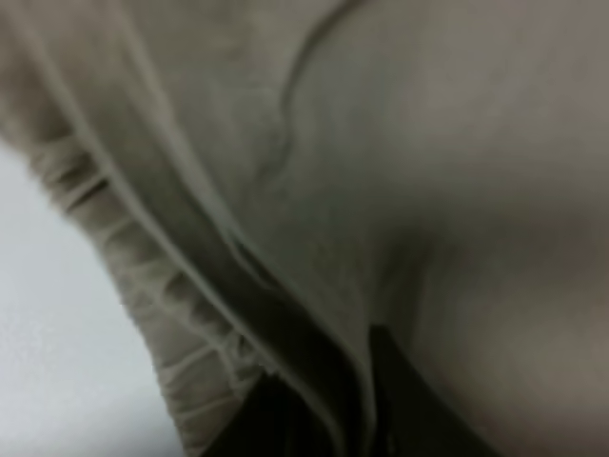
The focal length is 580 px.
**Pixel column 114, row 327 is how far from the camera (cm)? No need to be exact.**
14 cm.

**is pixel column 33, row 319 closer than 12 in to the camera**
Yes.

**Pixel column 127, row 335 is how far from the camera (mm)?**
136 mm.

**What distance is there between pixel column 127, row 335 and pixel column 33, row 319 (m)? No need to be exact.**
0.02 m.

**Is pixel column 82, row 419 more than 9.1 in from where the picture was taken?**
No.

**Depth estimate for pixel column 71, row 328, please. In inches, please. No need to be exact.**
5 in.

